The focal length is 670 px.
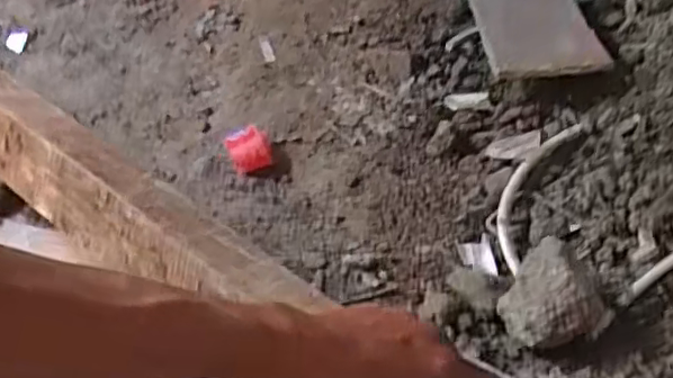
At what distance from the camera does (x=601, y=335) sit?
55.3 centimetres

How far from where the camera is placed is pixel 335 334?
352mm

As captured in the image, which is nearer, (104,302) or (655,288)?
(104,302)

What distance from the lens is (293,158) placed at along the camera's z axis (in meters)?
0.766

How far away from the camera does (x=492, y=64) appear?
2.630 feet

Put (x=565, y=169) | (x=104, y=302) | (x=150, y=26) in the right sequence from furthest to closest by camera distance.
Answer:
1. (x=150, y=26)
2. (x=565, y=169)
3. (x=104, y=302)

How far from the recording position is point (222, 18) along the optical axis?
915mm

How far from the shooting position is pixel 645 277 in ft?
1.924

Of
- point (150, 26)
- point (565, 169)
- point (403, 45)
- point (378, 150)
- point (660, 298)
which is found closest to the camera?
point (660, 298)

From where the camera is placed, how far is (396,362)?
0.360 m

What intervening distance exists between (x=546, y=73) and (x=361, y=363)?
0.497 meters

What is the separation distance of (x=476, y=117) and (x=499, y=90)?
0.164 feet

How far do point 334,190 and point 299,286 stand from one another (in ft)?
0.801

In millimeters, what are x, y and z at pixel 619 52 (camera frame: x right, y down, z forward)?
(332, -161, 788)

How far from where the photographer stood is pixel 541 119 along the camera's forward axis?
0.727 metres

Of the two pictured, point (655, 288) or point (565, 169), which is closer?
point (655, 288)

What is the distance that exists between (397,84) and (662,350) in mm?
415

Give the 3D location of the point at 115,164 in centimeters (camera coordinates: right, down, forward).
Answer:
(-18.4, -2.0, 55.7)

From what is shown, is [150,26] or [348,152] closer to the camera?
[348,152]

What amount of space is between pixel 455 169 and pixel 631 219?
0.184 meters

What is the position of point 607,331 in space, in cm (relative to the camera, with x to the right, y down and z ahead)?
(22.4, 11.8, 55.5)

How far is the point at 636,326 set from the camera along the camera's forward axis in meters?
0.556

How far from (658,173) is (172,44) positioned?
0.657m
